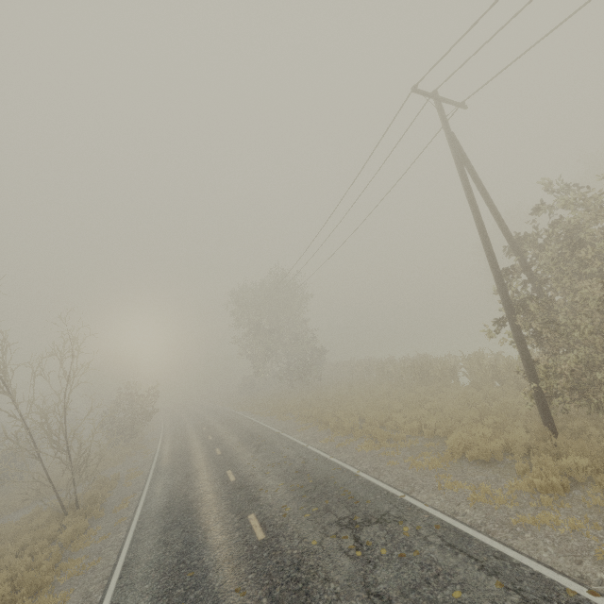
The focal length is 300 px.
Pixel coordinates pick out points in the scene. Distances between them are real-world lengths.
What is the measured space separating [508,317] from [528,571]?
22.0 feet

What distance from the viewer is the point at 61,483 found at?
20.6 metres

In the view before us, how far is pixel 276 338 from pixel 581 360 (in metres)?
28.5

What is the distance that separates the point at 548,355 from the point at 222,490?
12.6m

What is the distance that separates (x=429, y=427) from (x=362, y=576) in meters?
8.53

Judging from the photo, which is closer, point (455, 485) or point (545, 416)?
point (455, 485)

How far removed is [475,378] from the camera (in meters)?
17.2

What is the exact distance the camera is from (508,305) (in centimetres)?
954

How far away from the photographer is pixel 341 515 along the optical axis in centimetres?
775

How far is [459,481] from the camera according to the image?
8250 mm

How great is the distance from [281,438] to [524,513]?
12230 millimetres

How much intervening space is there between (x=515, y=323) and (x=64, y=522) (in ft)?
61.2

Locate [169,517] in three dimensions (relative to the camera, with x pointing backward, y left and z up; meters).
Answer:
(-10.50, 4.61, -7.50)

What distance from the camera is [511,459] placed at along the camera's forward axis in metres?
8.52

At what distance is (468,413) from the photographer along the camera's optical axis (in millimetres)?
11961

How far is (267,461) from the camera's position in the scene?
1341cm

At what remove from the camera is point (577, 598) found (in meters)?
4.29

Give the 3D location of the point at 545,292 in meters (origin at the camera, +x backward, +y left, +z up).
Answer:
(-10.34, -8.35, 0.34)

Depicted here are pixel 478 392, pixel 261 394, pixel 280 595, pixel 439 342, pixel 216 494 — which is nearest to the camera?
pixel 280 595

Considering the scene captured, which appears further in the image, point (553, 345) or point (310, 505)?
point (553, 345)

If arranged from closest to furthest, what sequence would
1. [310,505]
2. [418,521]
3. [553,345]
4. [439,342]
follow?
[418,521], [310,505], [553,345], [439,342]

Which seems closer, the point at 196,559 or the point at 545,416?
the point at 196,559

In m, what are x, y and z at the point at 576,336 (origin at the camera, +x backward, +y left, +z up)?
(-8.51, -7.72, -0.97)
